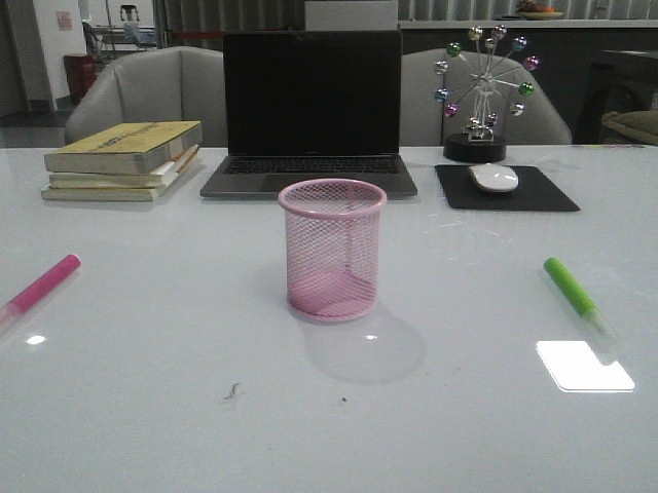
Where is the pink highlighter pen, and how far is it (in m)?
(72, 262), 0.500 m
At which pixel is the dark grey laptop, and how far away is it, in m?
(301, 105), 0.868 m
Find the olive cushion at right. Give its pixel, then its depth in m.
(643, 124), 1.548 m
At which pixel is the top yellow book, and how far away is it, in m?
(144, 148), 0.719 m
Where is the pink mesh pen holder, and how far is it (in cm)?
(333, 225), 38.5 cm
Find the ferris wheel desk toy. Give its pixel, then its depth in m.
(483, 72), 0.852 m
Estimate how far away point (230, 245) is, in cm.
57.0
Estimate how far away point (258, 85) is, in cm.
86.4
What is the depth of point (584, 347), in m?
0.391
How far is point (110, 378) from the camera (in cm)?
36.2
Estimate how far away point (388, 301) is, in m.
0.456
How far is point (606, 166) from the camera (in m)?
0.844
